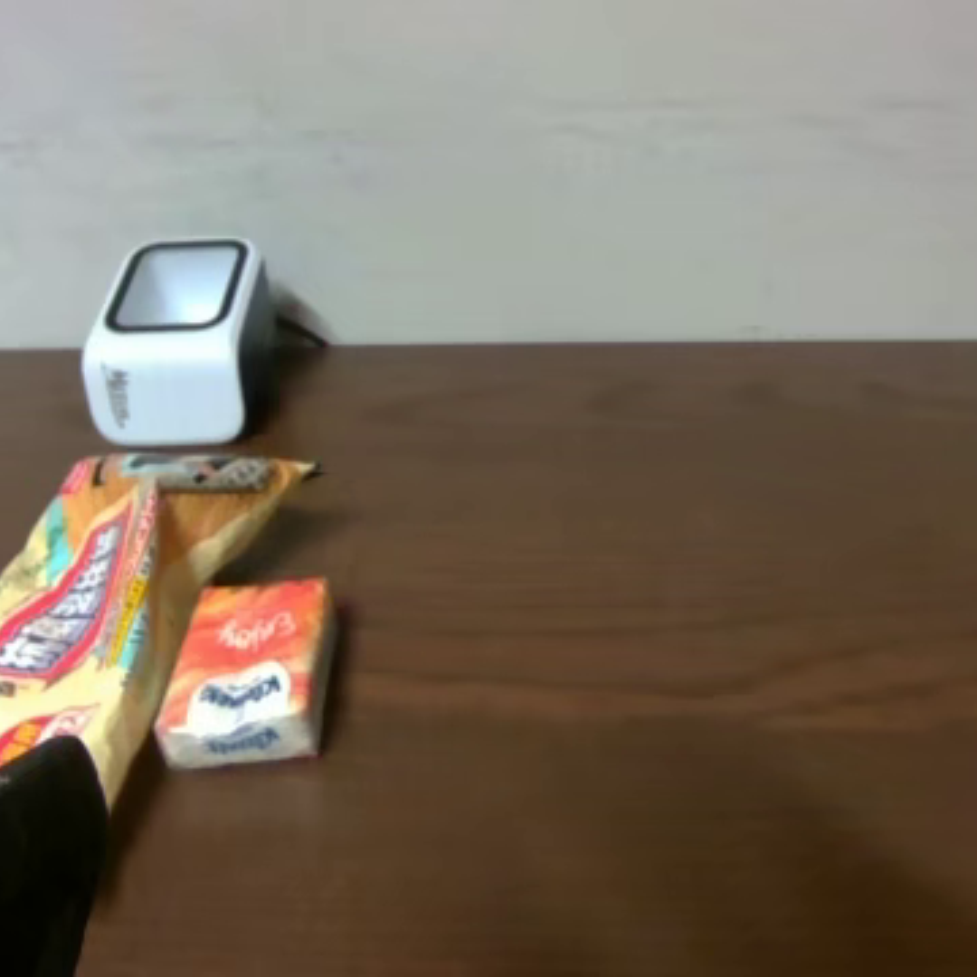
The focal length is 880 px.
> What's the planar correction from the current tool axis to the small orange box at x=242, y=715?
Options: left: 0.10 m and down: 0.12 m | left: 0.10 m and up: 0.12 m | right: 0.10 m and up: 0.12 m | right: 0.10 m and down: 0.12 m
left: 0.10 m and down: 0.12 m
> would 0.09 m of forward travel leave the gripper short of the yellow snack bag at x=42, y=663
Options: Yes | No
Yes
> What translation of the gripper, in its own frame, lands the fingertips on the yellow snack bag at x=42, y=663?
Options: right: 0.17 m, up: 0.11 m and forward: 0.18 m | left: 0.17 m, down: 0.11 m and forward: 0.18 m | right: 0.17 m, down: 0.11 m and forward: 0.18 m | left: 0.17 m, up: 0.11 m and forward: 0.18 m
left: 0.17 m, down: 0.11 m and forward: 0.18 m
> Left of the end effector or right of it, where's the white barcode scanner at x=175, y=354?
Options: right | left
left
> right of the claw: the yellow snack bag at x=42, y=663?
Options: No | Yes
No
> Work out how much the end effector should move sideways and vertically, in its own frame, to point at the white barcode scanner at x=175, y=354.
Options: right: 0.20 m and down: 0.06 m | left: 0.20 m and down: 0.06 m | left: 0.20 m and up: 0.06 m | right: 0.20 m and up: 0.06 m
left: 0.20 m and down: 0.06 m
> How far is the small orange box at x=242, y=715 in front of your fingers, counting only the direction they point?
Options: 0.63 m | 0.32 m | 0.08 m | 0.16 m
0.16 m
